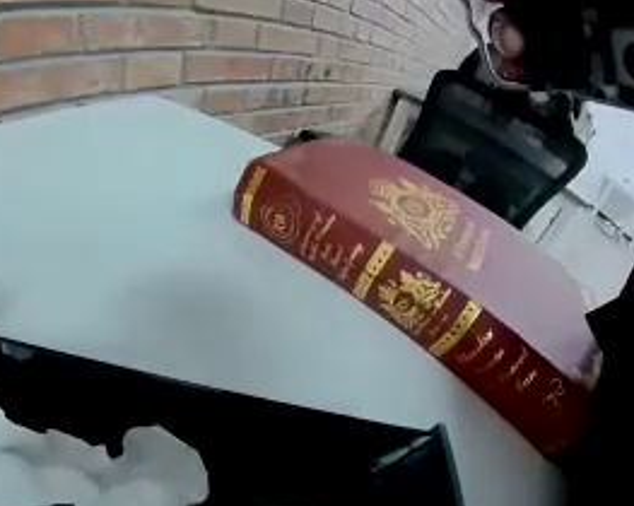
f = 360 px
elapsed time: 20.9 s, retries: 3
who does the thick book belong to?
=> I can't tell from the photo who owns the book.
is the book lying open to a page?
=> No, the book is closed.
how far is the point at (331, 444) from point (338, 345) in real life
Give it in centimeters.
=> Around 9.5 cm
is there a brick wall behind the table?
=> Yes, a brick wall runs behind the table.
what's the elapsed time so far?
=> The elapsed time is 20.9 s.
